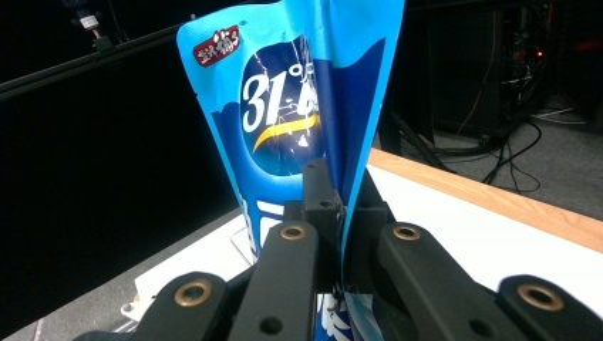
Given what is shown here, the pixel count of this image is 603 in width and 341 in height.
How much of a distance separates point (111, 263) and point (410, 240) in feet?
5.144

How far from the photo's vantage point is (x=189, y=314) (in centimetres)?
5.1

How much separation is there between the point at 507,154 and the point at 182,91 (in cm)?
156.2

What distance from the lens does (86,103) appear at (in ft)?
3.378

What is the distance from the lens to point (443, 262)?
6.2cm

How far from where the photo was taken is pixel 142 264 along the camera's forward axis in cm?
150.6

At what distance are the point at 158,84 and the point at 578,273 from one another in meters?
1.204

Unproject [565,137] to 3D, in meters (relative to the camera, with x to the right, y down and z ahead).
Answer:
(1.321, -0.166, 1.533)

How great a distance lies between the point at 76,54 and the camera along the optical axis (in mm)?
977

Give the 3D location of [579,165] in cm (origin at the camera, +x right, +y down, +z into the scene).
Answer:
(122.7, -2.1, 135.2)

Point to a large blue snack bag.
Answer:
[299, 115]

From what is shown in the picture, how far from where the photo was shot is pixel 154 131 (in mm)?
1179

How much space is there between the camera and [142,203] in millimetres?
1288

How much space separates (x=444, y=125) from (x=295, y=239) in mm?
1791

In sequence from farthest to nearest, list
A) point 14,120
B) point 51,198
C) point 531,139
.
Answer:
point 531,139 > point 51,198 > point 14,120

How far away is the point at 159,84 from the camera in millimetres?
1114

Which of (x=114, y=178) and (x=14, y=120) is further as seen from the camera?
(x=114, y=178)

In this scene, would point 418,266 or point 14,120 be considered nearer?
point 418,266
